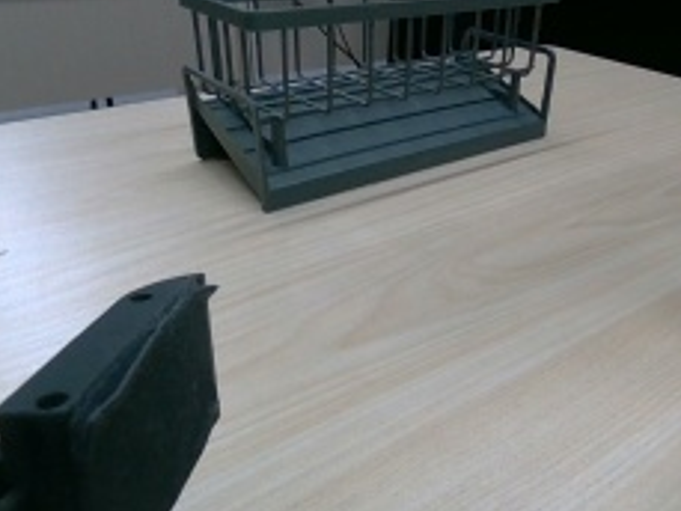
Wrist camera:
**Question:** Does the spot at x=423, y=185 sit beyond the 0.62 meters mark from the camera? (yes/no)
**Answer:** No.

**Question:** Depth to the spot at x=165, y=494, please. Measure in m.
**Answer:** 0.082 meters.

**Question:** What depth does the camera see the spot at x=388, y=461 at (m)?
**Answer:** That's 0.204 meters.

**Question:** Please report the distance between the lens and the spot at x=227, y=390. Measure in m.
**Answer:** Maybe 0.236 meters.

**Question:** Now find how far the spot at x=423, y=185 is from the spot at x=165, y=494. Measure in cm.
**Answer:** It comes to 33.0 centimeters.

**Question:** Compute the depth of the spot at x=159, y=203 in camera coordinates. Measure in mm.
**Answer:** Estimated at 373 millimeters.

